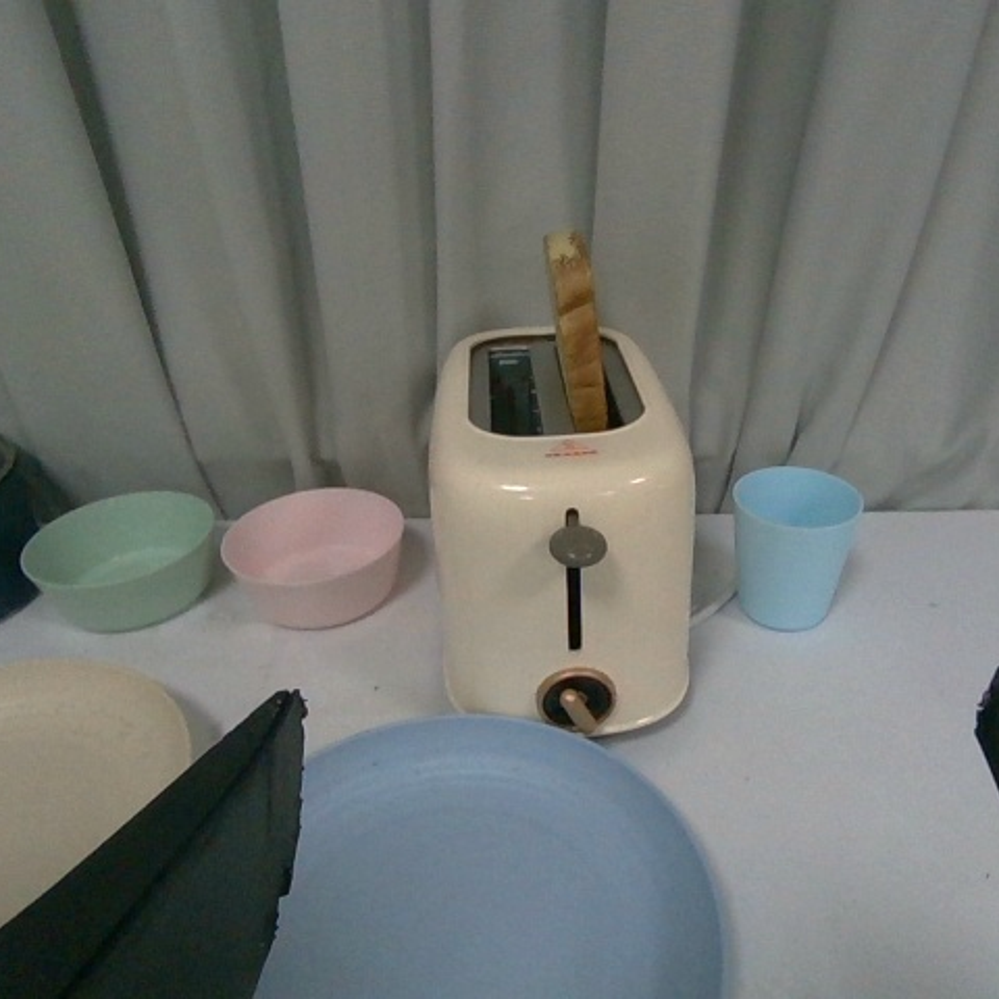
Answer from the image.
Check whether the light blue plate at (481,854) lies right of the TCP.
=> Nope
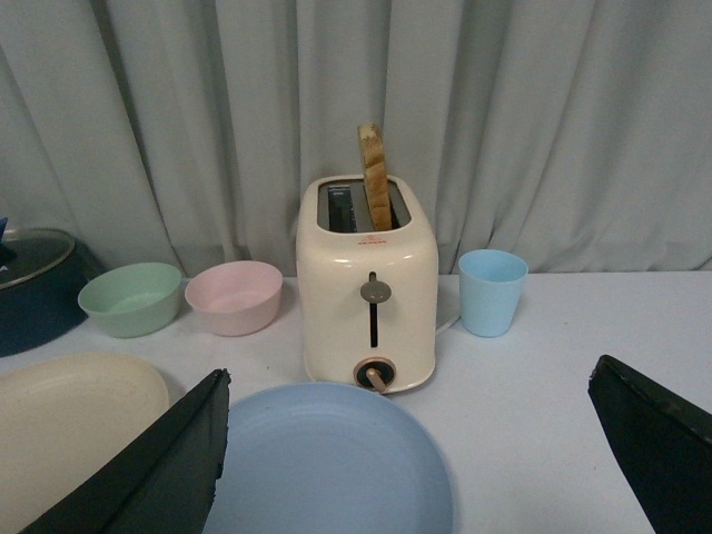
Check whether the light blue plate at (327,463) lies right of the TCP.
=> Nope
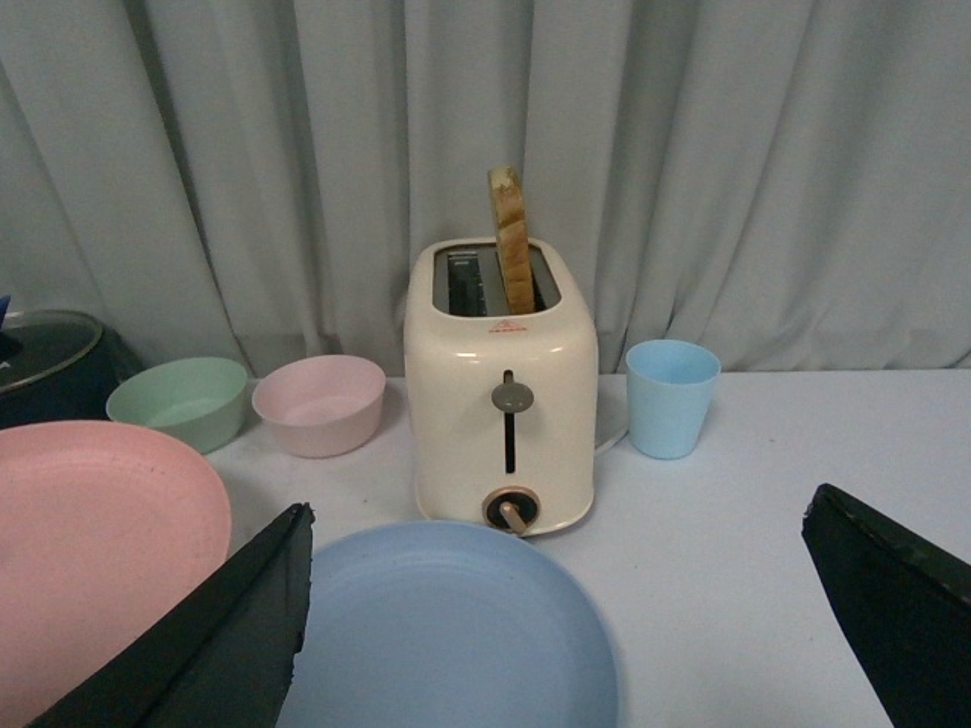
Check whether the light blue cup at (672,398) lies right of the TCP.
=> Yep
